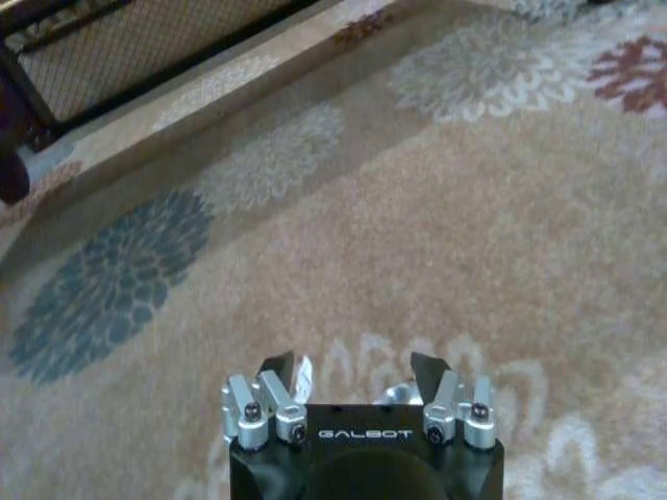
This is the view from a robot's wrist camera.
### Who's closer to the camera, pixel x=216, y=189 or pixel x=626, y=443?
pixel x=626, y=443

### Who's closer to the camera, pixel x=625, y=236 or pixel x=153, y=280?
pixel x=625, y=236

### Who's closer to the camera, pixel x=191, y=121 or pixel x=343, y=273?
pixel x=343, y=273

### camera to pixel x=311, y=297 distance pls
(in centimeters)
42.1

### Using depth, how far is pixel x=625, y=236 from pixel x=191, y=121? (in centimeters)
103.4

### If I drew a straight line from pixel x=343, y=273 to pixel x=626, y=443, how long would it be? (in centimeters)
28.7

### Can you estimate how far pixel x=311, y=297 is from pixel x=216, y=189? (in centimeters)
36.8

